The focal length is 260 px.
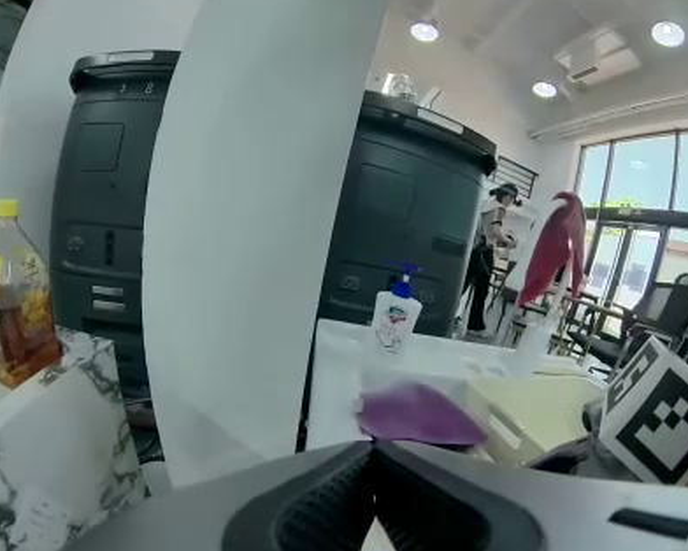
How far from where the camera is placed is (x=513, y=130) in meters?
5.110

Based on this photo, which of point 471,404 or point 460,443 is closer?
point 460,443

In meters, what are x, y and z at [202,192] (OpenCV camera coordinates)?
(-0.147, -0.089, 0.261)

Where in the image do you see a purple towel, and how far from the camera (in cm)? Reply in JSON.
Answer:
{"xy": [418, 415], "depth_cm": 27.5}

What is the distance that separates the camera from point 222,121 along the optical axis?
0.249m

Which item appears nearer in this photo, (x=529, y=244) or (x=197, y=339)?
(x=197, y=339)

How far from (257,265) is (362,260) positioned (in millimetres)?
434

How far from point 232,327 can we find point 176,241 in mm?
113

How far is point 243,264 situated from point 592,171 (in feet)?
23.457

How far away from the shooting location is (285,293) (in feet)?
0.936

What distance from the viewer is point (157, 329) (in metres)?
0.283

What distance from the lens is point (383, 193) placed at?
66.4cm

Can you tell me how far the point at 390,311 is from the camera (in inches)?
16.21

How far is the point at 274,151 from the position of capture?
0.258 metres

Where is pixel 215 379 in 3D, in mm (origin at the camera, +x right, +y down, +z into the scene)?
(-163, 127, 300)

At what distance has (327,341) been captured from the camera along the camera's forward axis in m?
0.432

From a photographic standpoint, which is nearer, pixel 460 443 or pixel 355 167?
pixel 460 443

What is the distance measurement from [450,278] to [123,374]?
0.991m
